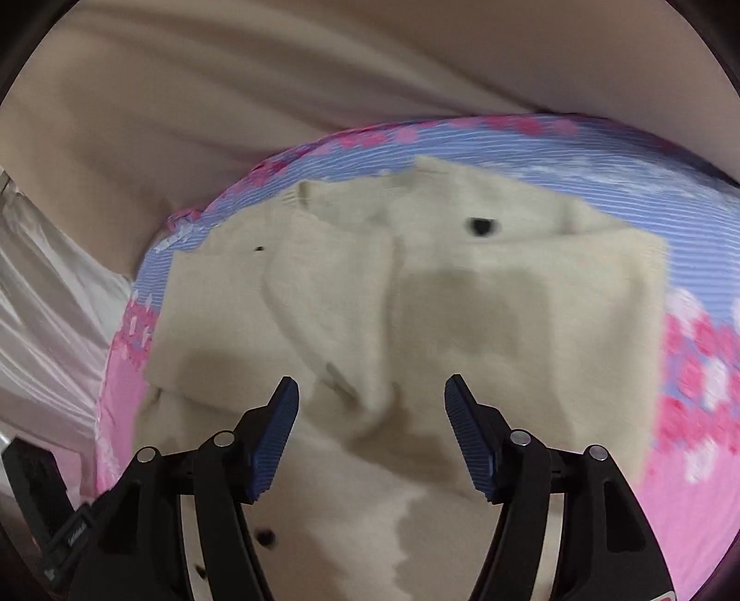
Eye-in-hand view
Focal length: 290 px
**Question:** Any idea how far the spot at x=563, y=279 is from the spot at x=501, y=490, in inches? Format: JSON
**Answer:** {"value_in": 5.2}

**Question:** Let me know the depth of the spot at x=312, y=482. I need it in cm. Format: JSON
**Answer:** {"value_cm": 16.3}

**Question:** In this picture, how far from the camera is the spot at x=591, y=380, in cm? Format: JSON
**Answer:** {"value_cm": 11.9}

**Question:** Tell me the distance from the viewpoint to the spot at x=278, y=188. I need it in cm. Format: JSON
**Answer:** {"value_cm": 31.2}

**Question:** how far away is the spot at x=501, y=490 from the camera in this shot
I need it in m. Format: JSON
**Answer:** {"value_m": 0.061}

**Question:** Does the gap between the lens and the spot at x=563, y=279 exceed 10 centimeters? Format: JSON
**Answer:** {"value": true}

